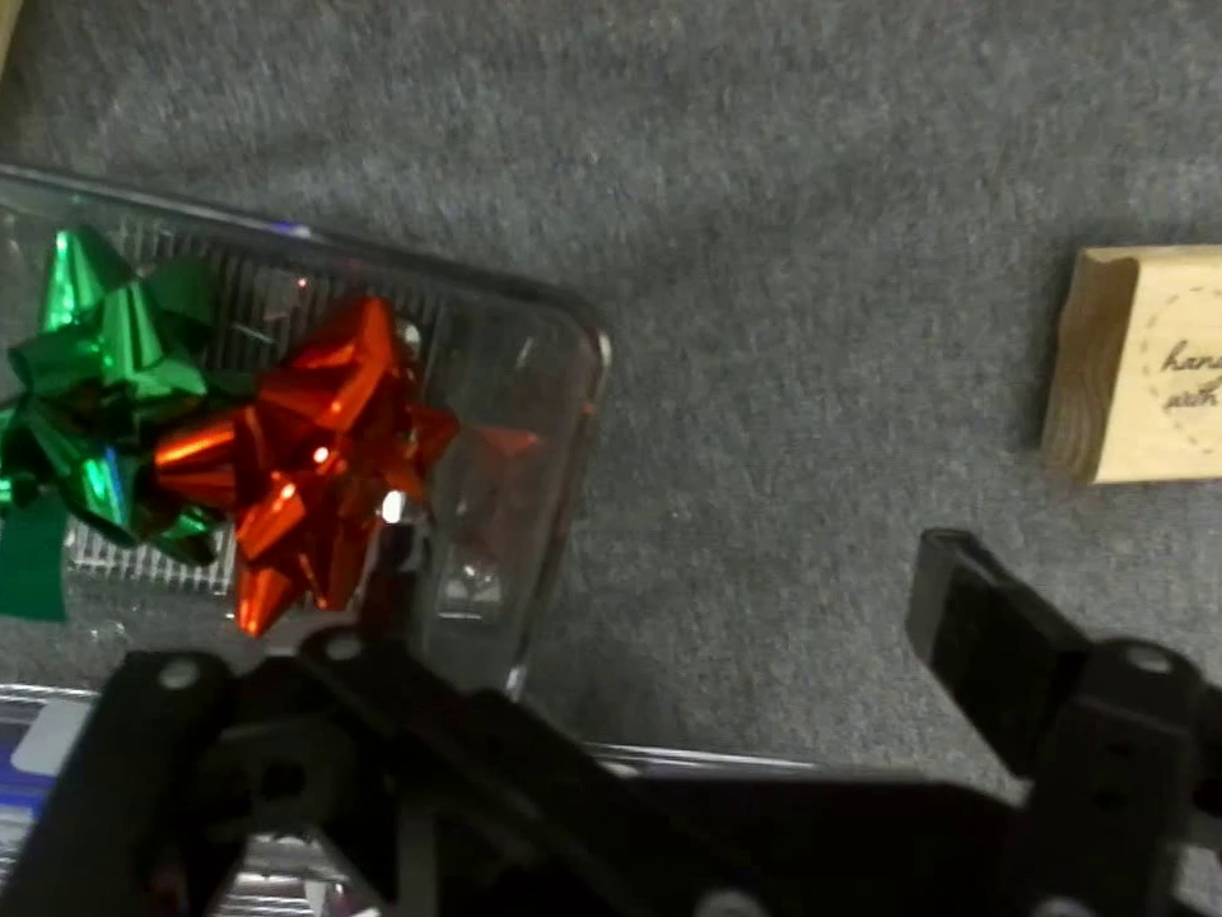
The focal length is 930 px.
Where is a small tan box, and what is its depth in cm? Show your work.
Location: (1207, 369)
Opposite edges: (1181, 246), (1181, 480)
Span in the image = 480 - 246 = 234 px
True span ≈ 5.2 cm
Depth = focal length · true span / span in the image = 930 · 5.2 / 234 = 20.7 cm
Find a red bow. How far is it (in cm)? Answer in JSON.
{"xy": [304, 459], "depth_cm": 15.2}
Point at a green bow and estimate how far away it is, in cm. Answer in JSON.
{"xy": [111, 330], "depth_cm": 14.4}
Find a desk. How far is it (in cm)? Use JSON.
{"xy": [773, 381], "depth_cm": 21.8}
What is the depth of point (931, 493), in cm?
23.2
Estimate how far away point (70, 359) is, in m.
0.14
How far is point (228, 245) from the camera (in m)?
0.19
